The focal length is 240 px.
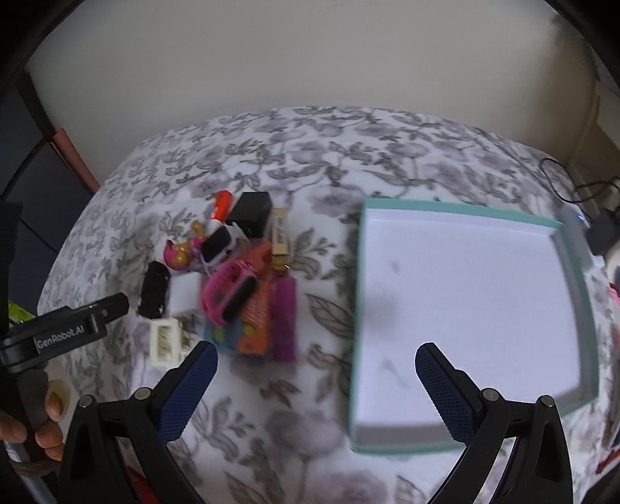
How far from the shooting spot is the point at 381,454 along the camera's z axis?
5.10 inches

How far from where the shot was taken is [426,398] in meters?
0.16

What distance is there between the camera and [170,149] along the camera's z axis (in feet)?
1.55

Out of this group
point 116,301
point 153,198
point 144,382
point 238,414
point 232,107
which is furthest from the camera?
point 232,107

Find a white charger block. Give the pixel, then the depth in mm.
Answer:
(183, 294), 221 mm

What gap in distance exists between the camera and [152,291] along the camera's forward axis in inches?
9.22

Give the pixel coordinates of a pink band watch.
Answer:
[229, 297]

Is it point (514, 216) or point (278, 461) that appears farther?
point (514, 216)

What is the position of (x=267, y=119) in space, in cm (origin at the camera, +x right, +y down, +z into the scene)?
(-10.2, -33.2, 43.3)

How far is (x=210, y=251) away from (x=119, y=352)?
20.0 cm

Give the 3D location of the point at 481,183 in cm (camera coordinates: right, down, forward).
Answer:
(24.0, -12.8, 26.3)

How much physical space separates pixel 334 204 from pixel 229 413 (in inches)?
9.96

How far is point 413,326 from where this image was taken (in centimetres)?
19.5

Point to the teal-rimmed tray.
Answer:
[589,333]

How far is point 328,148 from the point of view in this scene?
0.34 meters

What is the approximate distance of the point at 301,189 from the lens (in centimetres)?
29.9

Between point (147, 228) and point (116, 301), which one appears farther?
point (147, 228)

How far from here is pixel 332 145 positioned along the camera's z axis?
341 mm

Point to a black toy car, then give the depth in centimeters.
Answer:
[154, 289], 23.9 centimeters

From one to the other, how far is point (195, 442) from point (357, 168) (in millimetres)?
380

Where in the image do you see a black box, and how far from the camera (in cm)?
(252, 211), 25.7 cm

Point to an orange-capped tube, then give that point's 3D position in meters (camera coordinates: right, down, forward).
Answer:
[223, 201], at (-0.119, -0.094, 0.288)

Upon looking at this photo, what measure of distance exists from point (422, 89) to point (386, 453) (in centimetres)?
57.1
